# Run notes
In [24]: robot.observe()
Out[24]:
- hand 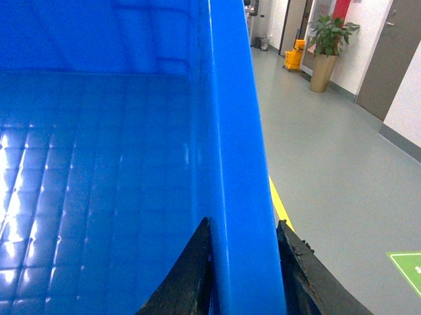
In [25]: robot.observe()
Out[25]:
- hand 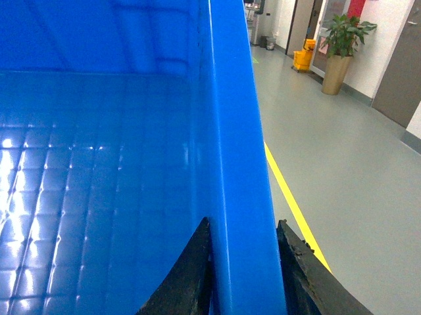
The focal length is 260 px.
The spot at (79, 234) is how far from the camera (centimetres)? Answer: 21.2 cm
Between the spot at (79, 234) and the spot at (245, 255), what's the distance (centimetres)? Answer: 18.6 cm
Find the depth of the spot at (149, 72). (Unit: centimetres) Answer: 27.1 cm
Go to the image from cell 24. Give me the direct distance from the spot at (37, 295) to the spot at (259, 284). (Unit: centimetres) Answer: 20.2 cm
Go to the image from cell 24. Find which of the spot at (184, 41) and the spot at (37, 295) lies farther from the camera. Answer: the spot at (184, 41)
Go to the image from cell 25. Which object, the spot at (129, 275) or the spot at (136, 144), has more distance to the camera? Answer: the spot at (136, 144)
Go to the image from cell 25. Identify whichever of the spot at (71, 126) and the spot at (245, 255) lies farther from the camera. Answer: the spot at (71, 126)
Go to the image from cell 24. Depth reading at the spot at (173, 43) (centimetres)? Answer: 24.2 cm
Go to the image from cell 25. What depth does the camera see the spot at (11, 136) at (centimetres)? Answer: 24.2 cm
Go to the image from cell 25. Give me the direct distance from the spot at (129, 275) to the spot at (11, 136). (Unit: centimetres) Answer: 17.0 cm
